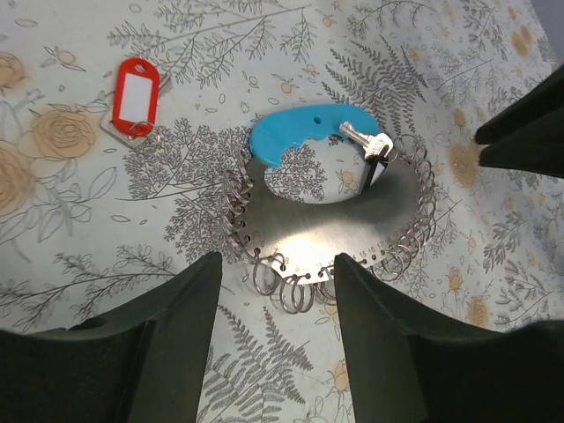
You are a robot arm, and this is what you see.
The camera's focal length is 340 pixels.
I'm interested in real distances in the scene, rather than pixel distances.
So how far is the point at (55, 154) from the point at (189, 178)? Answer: 6.6 cm
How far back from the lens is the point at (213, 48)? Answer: 22.6 cm
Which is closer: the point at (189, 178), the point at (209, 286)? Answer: The point at (209, 286)
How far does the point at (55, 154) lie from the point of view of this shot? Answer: 16.7 cm
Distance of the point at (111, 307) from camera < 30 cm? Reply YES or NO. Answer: YES
